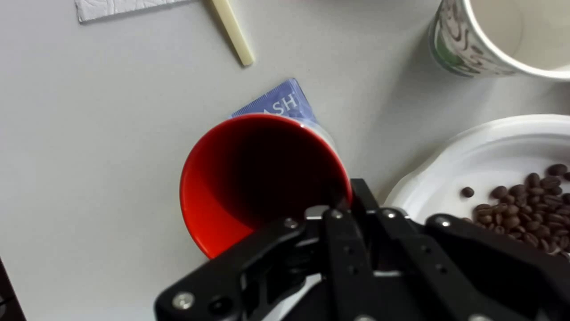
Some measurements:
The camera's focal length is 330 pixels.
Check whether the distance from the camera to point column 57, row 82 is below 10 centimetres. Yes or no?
no

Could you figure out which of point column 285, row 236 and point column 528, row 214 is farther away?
point column 528, row 214

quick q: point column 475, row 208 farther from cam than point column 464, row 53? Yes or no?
yes

